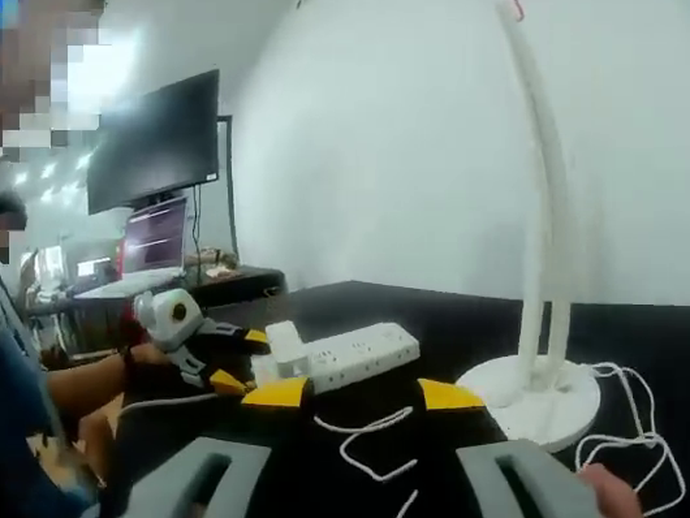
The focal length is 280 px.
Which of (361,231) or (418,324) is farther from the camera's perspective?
(361,231)

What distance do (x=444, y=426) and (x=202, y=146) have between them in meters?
0.81

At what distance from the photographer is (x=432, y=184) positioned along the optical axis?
62.0 centimetres

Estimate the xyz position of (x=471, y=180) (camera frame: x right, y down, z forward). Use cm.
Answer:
(27.1, -17.0, 53.0)

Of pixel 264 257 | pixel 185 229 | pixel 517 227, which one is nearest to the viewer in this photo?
pixel 517 227

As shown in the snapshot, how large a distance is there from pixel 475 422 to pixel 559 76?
573 mm

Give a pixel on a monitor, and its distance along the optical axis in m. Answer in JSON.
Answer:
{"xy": [160, 142], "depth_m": 0.645}

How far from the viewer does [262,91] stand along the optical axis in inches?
62.14

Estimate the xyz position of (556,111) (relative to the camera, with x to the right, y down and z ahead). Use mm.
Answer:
(380, -271, 334)

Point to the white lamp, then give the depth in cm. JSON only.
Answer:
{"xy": [531, 389], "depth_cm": 17.7}

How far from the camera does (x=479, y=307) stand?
465 mm

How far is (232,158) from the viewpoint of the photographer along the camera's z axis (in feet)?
7.94

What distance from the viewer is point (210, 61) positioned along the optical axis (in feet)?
5.12

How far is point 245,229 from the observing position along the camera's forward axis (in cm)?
215.7

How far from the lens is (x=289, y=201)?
133.2 centimetres

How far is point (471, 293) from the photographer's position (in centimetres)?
57.3

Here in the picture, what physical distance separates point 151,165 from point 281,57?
1125mm

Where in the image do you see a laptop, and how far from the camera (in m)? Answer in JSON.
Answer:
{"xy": [154, 233], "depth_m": 0.733}

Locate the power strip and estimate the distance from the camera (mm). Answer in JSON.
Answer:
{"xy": [343, 350], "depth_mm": 303}

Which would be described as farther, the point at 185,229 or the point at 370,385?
the point at 185,229

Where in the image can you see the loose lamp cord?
(367, 428)

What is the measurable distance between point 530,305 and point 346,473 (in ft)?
0.61
